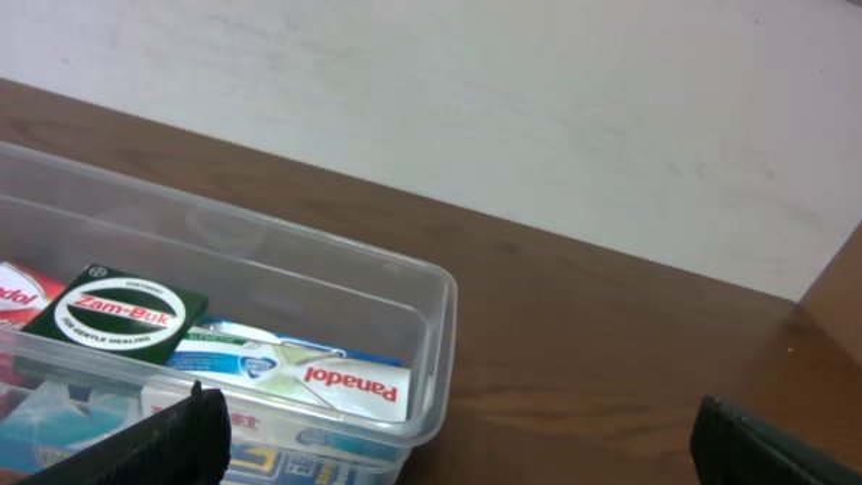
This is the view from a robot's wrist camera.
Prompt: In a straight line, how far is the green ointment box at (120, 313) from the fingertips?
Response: Roughly 22.3 cm.

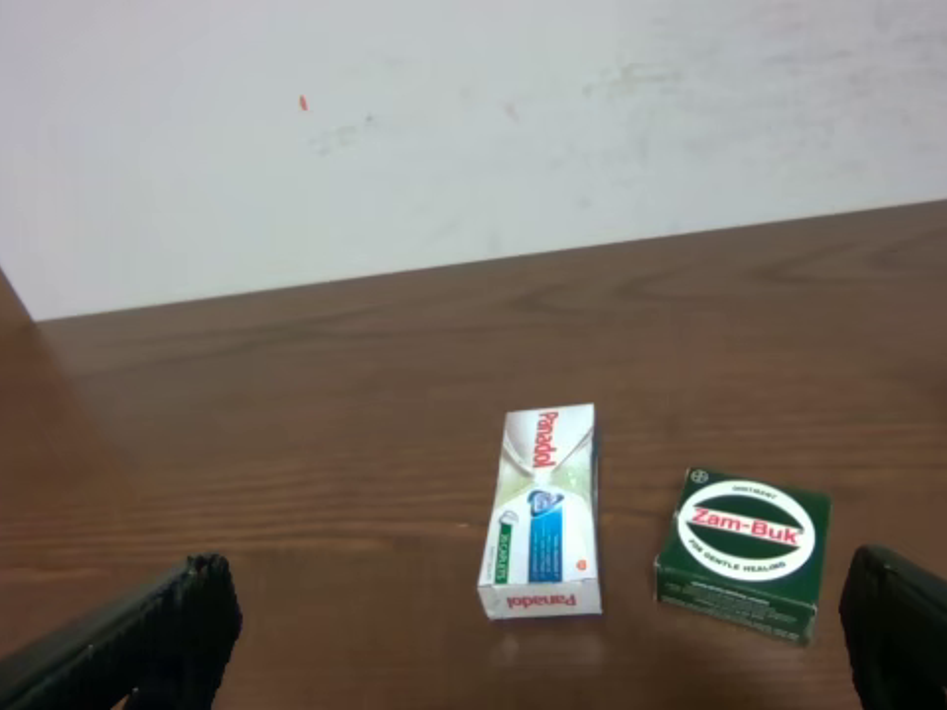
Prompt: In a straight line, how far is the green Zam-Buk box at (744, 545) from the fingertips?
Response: Roughly 19.8 cm.

